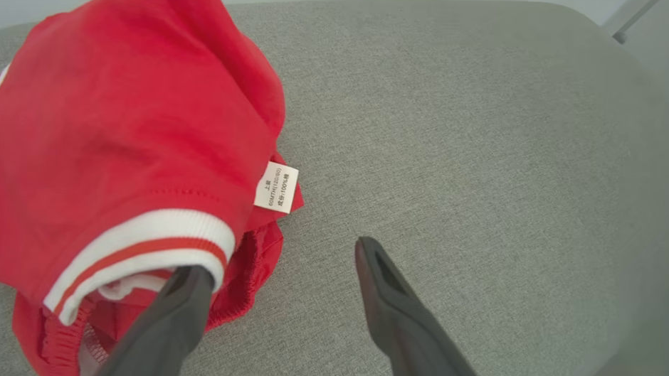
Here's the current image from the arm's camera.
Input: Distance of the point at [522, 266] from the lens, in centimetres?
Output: 24.6cm
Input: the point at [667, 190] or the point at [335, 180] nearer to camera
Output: the point at [335, 180]
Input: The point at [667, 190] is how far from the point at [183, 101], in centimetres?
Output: 43.9cm
